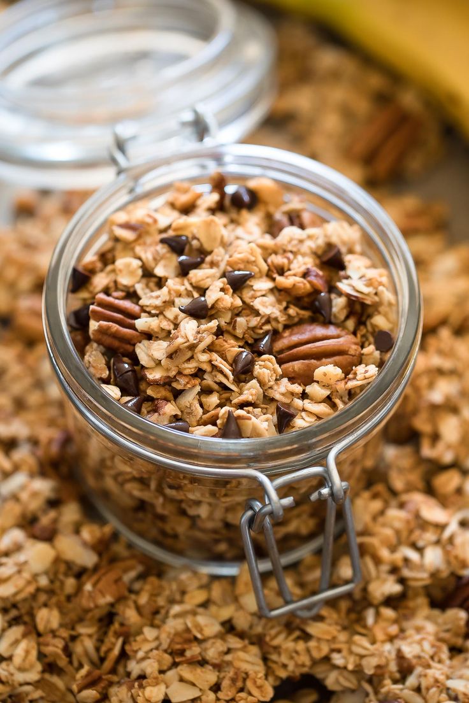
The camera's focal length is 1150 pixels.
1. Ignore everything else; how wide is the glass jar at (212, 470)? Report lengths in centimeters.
About 8.9 centimeters
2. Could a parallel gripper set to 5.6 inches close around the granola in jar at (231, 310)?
Yep
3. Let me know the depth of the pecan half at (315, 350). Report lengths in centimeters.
About 30.4 centimeters
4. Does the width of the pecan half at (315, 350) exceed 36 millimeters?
Nope
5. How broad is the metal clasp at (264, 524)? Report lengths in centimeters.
About 3.1 centimeters
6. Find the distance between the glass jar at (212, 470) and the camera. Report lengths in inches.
About 11.3 inches
